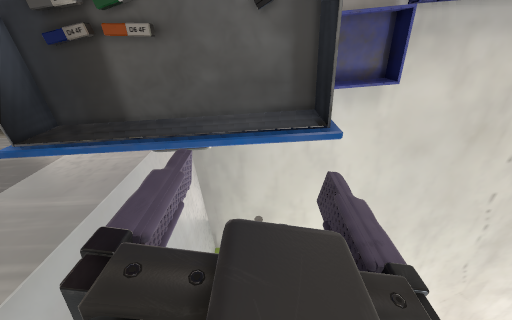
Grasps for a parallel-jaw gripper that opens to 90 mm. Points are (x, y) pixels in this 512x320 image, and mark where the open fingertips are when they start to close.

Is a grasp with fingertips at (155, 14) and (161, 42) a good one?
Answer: No

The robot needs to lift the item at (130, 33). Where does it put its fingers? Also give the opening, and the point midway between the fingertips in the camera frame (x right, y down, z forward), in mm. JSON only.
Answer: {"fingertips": [[127, 17], [133, 41]], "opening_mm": 41, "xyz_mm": [-243, -252, 420]}

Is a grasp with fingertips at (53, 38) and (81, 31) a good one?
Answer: No

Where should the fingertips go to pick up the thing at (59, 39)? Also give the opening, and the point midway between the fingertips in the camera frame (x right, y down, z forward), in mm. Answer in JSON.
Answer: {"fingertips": [[63, 21], [77, 46]], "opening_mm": 44, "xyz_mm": [-363, -246, 425]}

